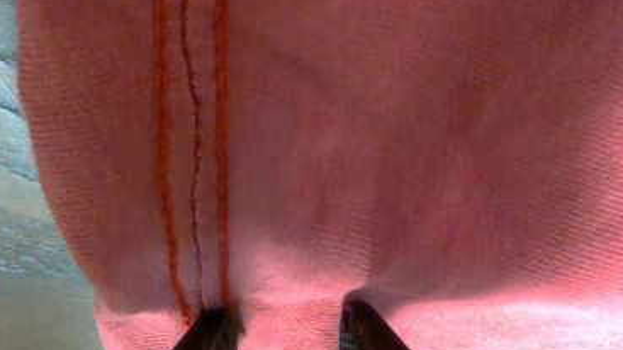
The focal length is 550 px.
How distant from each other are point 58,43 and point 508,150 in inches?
2.43

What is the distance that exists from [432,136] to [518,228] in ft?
0.07

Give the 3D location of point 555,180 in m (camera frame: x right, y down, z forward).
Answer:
(0.036, 0.001, 0.082)

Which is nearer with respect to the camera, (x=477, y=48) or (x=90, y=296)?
(x=477, y=48)

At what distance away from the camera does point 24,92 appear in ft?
0.22

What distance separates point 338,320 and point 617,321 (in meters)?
0.05

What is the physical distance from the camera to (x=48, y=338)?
0.320ft

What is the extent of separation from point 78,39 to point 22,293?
4.9 centimetres

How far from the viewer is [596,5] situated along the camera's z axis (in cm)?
6.8

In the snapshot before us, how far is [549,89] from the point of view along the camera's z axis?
0.245 ft

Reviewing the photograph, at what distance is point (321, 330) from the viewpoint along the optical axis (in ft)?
0.33

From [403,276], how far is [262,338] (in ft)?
0.09

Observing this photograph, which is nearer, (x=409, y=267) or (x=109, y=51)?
(x=109, y=51)

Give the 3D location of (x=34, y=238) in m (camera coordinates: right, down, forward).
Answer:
(-0.043, 0.010, 0.083)

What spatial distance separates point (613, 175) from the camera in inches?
3.24

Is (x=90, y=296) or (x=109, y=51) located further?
(x=90, y=296)

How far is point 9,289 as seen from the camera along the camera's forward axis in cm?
9.0

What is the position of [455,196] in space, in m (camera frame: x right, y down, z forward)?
(0.021, 0.003, 0.083)

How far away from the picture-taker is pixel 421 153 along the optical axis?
0.260ft

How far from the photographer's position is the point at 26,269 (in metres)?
0.09
